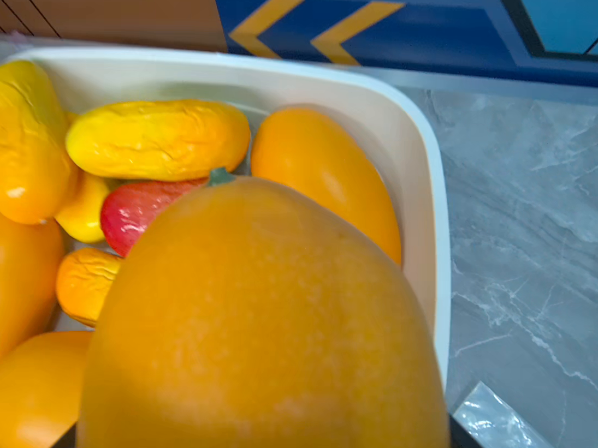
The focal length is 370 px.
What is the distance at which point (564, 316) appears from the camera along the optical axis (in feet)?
0.950

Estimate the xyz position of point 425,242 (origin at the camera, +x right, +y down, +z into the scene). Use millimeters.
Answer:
(79, 10, 241)

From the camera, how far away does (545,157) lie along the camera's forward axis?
325 millimetres

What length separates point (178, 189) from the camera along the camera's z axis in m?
0.252

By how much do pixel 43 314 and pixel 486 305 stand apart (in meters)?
0.329

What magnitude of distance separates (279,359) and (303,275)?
14mm

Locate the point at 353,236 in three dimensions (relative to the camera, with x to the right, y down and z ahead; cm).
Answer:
(1.1, 0.2, 7.9)

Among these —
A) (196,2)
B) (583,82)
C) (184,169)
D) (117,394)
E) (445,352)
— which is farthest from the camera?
(583,82)

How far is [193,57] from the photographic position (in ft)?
0.865

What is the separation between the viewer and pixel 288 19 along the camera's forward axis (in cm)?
33.8

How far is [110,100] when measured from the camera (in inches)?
11.57

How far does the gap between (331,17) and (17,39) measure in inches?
13.64

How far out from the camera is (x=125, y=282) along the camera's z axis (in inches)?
2.75

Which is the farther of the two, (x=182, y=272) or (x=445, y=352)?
(x=445, y=352)

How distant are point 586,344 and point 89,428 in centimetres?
33.1

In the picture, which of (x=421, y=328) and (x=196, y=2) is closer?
(x=421, y=328)

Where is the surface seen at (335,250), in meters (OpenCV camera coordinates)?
(0.007, 0.005, 0.073)

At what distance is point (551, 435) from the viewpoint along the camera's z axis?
10.54 inches

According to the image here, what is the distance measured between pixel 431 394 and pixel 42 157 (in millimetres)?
254

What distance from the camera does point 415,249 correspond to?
25.5cm

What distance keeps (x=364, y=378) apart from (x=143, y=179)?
8.57 inches

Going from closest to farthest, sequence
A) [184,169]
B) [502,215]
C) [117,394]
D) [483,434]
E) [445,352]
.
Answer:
[117,394] → [445,352] → [184,169] → [483,434] → [502,215]

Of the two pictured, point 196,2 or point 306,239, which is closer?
point 306,239
